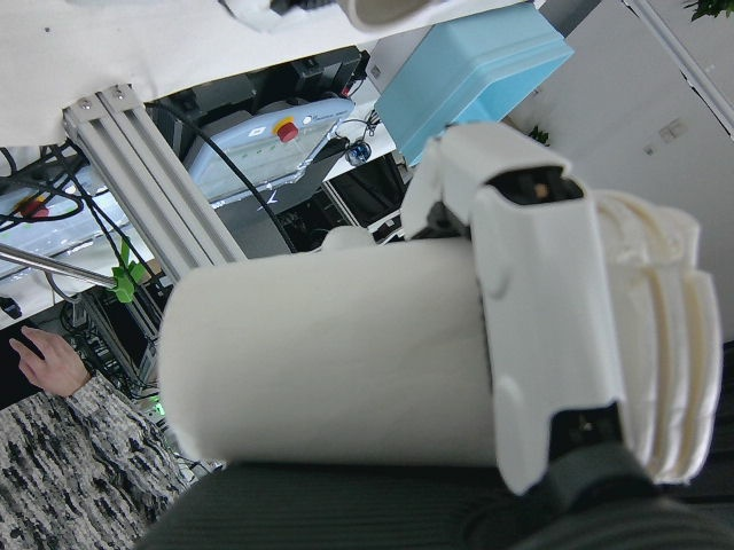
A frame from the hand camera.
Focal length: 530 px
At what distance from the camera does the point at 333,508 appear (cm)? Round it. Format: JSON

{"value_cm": 10}

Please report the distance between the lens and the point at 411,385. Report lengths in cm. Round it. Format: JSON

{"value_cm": 11}

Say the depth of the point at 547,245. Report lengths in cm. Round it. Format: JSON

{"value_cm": 8}

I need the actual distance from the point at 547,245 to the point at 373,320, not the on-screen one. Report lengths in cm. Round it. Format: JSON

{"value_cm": 4}

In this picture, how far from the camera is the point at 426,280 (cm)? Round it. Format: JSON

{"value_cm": 11}

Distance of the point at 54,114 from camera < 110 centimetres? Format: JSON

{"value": true}

